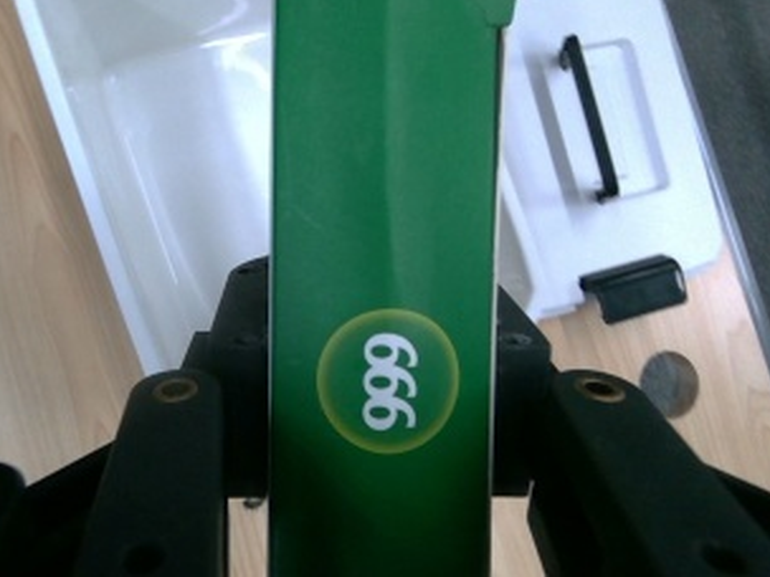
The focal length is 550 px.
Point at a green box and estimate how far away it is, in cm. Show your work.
Position in the image: (388, 34)
Edge pixels: (271, 271), (492, 274)
Apparent size = sqrt((492 - 271)**2 + (274 - 271)**2) = 221 px
True size ~ 2.8 cm
Distance from the camera = focal length * true size / apparent size = 550 * 2.8 / 221 = 7.0 cm
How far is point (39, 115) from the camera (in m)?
0.341
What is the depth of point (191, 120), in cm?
35.4
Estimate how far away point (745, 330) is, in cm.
41.3
